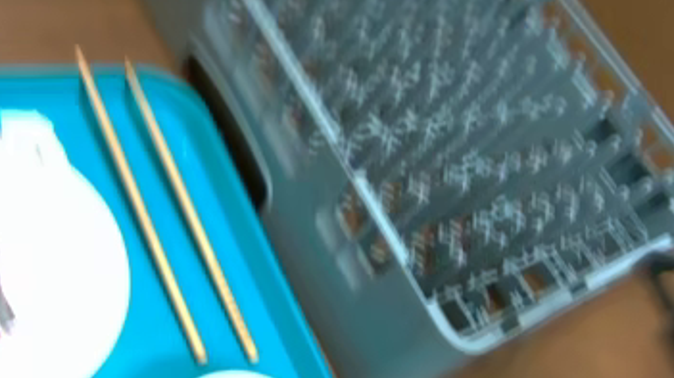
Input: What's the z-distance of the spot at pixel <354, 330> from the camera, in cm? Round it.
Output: Close to 43 cm.
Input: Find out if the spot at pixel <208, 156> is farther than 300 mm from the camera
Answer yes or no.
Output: yes
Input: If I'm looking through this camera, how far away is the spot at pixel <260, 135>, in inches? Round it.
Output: 19 in from the camera.
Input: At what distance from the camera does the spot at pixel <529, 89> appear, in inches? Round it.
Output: The depth is 30 in.
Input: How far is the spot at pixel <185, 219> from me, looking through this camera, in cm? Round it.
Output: The camera is 44 cm from the spot at pixel <185, 219>.
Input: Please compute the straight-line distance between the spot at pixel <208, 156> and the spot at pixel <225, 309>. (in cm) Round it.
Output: Best guess: 13 cm.
